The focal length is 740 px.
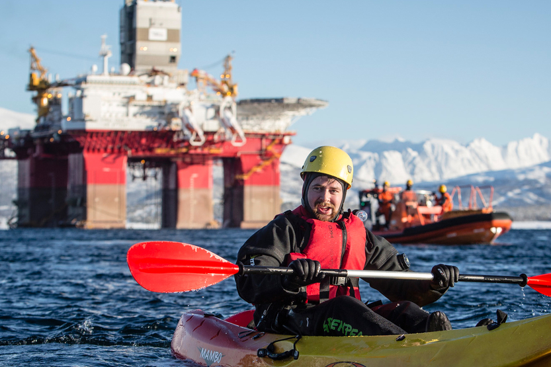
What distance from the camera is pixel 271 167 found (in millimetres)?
51503

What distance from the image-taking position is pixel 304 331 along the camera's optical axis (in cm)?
511

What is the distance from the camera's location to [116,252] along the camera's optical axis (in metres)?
22.1

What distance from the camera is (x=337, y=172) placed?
5250mm

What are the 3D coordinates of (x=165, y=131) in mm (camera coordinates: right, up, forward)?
(-6961, 3275, 47090)

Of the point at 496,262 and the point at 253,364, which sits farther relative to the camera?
the point at 496,262

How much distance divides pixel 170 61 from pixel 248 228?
13643 mm

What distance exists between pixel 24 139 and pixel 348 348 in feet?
174

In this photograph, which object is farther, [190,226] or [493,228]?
[190,226]

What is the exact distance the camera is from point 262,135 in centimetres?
5123

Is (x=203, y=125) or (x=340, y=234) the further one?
(x=203, y=125)

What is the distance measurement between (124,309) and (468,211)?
70.1 ft

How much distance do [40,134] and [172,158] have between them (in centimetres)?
934

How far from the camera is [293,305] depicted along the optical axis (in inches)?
207

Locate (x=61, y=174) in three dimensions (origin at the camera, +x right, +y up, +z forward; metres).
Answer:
(-15.82, 0.69, 55.20)

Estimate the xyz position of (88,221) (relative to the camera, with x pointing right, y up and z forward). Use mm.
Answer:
(-11568, -2327, 46074)

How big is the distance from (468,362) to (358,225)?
4.87 feet

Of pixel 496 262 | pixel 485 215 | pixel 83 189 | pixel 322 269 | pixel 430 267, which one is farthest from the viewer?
pixel 83 189

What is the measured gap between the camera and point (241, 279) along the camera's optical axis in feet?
16.8

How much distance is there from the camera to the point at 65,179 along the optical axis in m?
55.3

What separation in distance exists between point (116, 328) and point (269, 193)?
4348 cm

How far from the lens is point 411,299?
17.9 ft

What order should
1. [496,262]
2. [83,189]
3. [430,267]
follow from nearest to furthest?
[430,267] → [496,262] → [83,189]
